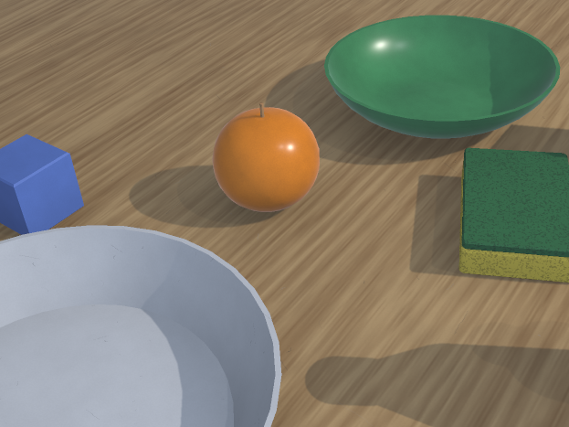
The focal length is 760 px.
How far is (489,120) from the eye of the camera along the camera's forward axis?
54.4 centimetres

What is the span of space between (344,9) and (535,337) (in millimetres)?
482

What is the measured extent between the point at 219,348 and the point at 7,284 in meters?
0.139

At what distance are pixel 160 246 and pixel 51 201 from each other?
120mm

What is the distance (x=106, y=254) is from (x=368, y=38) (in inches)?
13.09

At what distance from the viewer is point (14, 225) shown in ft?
1.741

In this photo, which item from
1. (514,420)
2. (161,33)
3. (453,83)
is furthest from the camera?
(161,33)

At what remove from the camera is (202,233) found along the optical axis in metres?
0.523

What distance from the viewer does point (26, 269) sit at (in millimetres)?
460

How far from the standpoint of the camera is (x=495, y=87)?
0.646 metres

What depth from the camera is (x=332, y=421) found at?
0.395m

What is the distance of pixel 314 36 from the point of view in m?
0.763

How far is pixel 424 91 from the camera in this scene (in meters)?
0.653

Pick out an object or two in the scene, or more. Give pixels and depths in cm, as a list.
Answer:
- bowl [441, 74]: 67.4 cm
- sponge [519, 216]: 47.6 cm
- block [28, 185]: 50.7 cm

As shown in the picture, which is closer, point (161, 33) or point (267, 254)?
point (267, 254)

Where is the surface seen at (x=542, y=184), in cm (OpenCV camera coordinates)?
(16.9, -1.9, 50.1)

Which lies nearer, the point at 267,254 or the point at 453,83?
the point at 267,254

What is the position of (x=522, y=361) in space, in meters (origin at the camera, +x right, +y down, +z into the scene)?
(0.131, 0.081, 0.419)
